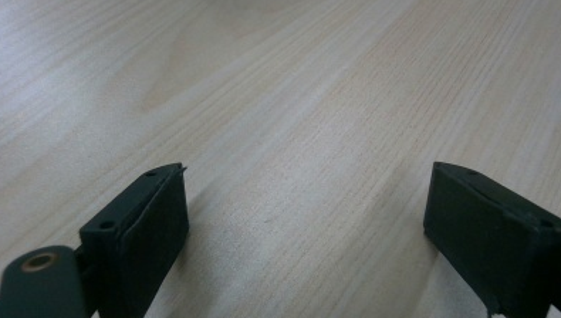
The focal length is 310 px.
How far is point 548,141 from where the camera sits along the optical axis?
119 millimetres

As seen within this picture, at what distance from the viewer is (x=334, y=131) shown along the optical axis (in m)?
0.12

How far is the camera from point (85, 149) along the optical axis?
116 mm

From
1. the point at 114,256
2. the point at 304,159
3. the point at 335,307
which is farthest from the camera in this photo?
the point at 304,159

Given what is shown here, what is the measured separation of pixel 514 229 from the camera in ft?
0.19

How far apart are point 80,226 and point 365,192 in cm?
9.7

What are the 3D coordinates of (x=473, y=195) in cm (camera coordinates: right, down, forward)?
(4.4, 0.8, 6.9)

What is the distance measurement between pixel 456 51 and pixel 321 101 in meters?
0.07

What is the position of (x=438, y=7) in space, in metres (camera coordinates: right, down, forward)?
(0.083, -0.080, 0.161)

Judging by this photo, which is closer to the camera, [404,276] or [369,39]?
[404,276]

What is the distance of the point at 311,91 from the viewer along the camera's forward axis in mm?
132

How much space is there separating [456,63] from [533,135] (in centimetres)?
4.4

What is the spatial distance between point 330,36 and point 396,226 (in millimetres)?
96

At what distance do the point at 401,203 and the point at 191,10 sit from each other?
13.8cm

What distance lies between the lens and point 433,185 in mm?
84

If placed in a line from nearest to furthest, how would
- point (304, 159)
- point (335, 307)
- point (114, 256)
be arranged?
point (114, 256) → point (335, 307) → point (304, 159)

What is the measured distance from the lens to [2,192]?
107 mm

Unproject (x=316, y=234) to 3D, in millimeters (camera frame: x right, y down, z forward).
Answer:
(12, 25, 101)

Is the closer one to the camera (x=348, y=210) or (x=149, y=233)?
(x=149, y=233)

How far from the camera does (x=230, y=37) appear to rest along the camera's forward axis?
0.15 meters

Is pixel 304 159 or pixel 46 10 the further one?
pixel 46 10

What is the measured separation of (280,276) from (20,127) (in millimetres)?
117

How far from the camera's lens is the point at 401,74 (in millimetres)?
137
